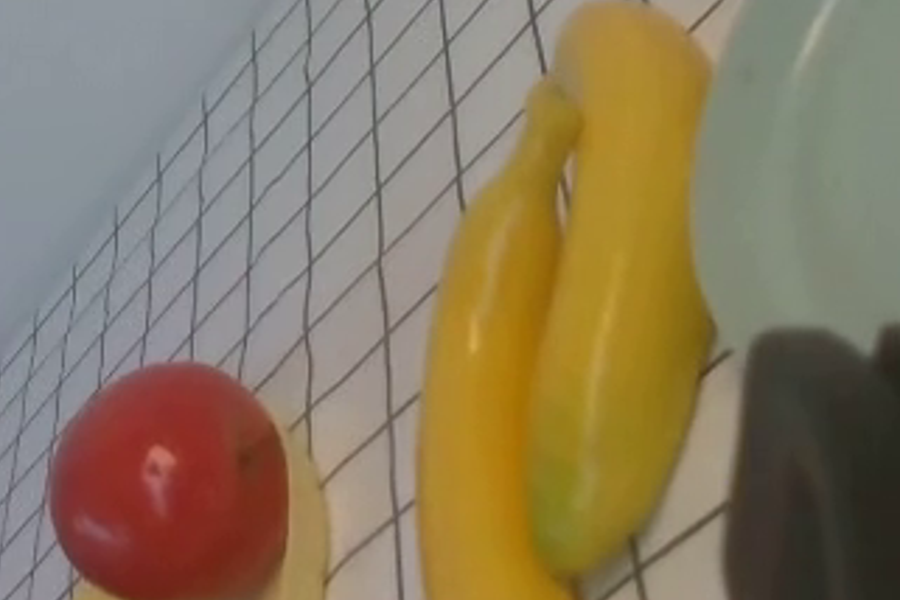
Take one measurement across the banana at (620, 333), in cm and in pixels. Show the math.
True size ≈ 15.4 cm
Edges: (610, 556), (637, 4)
Size in pixels = √((637 - 610)² + (556 - 4)²) = 553 px
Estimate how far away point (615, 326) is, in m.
0.420
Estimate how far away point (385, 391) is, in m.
0.564
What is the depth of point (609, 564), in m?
0.424
